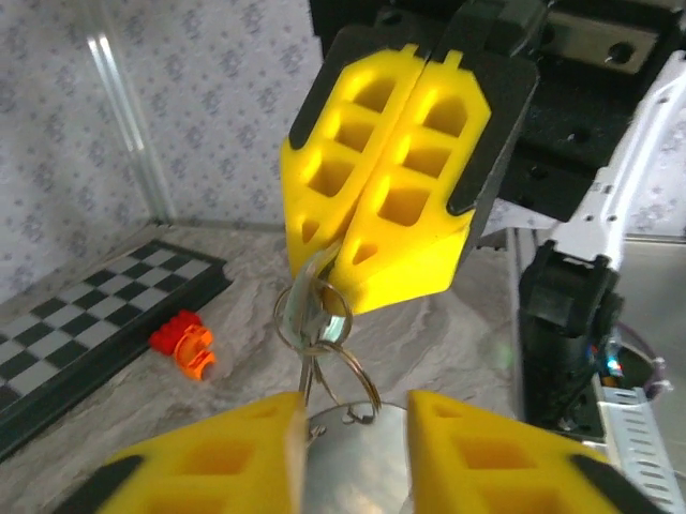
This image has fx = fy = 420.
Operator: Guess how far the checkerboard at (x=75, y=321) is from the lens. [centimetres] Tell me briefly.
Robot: Close to 55.4 centimeters.
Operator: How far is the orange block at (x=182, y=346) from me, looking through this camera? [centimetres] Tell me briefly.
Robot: Somewhere near 53.5 centimeters.
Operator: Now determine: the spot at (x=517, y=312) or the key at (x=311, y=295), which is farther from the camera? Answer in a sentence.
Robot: The spot at (x=517, y=312) is farther.
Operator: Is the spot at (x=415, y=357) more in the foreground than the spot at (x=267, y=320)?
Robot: Yes
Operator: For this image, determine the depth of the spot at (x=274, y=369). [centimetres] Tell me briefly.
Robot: 50.7 centimeters or so.
